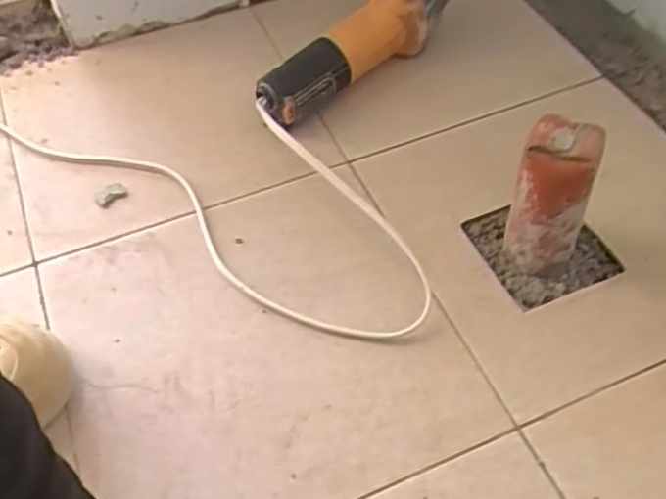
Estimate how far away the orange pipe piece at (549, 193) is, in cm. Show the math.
Edges: (572, 120), (526, 273)
Physical size ~ 12.6 cm
Apparent size = sqrt((572 - 526)**2 + (273 - 120)**2) = 160 px
Focal length ~ 690 px
Distance from the camera = focal length * physical size / apparent size = 690 * 12.6 / 160 = 54.3 cm
